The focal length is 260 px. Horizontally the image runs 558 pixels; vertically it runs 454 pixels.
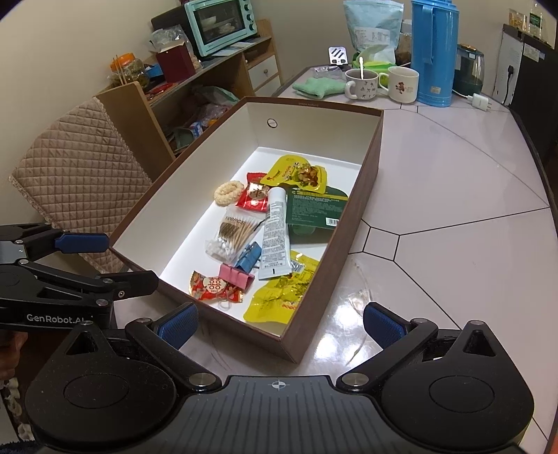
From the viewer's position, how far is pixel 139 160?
951mm

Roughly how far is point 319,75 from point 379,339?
0.787m

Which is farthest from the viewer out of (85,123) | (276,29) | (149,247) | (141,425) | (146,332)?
(276,29)

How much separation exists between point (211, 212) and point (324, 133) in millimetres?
230

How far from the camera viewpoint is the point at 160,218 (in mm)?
340

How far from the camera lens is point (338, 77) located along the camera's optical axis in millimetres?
647

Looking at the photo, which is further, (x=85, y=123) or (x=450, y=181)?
(x=85, y=123)

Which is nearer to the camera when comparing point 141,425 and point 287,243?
point 141,425

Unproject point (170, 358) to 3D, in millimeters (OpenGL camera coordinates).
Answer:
(-31, -33, -64)

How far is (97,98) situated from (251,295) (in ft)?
2.979

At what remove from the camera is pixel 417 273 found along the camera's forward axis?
1.002 ft

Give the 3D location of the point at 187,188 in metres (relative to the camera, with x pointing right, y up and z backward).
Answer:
(-0.137, 0.081, -0.371)

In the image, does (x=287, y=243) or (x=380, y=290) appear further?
(x=287, y=243)

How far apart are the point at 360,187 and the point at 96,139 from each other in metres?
0.910

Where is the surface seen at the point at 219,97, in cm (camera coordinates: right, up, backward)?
(-28.4, 69.3, -110.0)

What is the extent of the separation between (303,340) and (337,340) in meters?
0.059

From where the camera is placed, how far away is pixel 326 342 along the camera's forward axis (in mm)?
280

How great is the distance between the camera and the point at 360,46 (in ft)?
2.042

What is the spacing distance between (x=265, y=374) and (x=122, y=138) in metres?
0.947

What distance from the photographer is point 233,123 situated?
41.3 centimetres

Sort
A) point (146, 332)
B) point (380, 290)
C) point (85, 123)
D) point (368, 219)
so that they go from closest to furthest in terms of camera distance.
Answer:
1. point (146, 332)
2. point (380, 290)
3. point (368, 219)
4. point (85, 123)

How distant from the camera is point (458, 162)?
40.6cm

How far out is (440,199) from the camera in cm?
36.5
